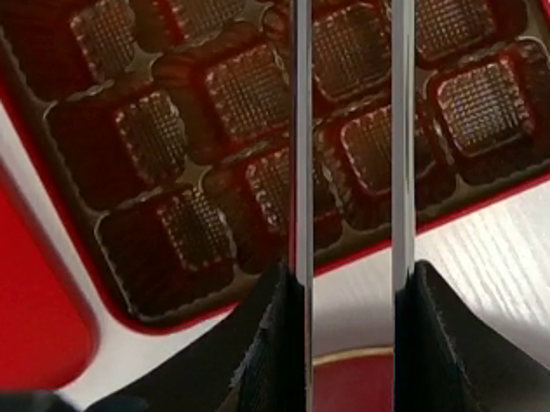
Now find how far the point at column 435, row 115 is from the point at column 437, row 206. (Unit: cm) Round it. About 5 centimeters
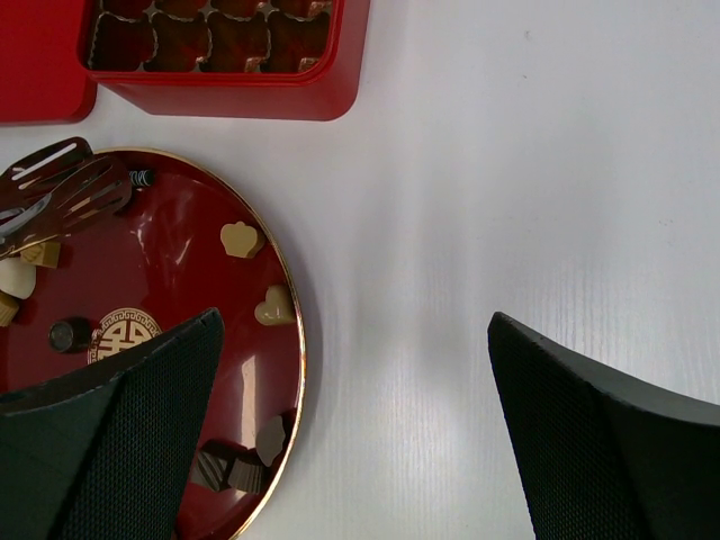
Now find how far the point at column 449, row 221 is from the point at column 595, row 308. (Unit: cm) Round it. About 10 centimeters
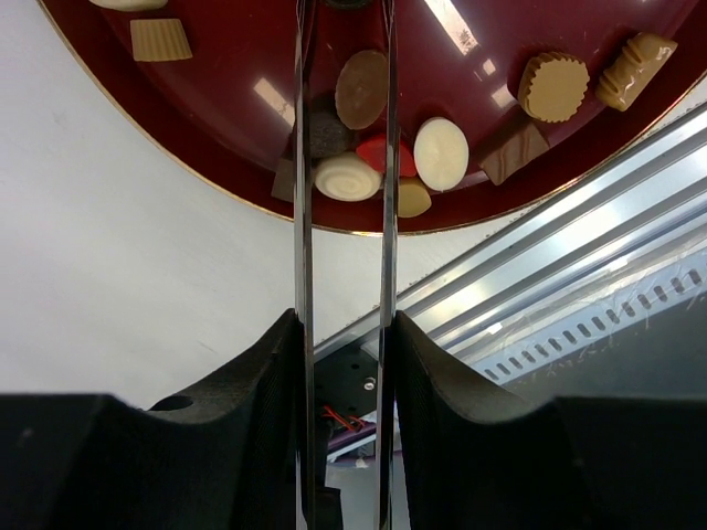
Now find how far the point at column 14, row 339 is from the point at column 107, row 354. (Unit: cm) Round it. About 7 centimeters
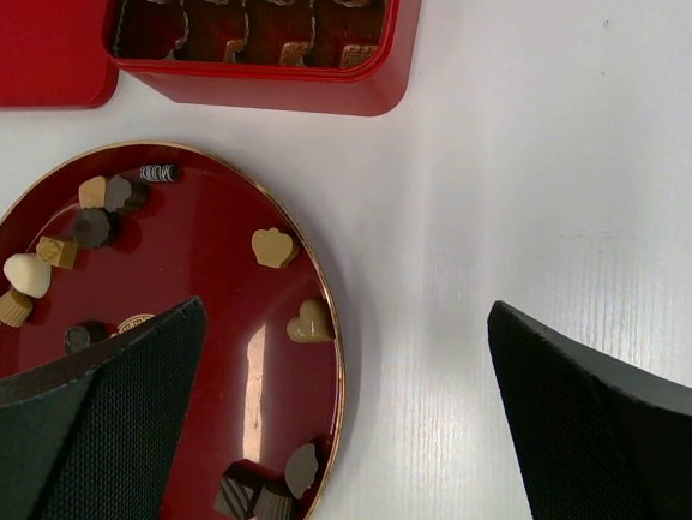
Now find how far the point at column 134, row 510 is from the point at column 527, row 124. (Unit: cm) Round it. About 26 centimeters
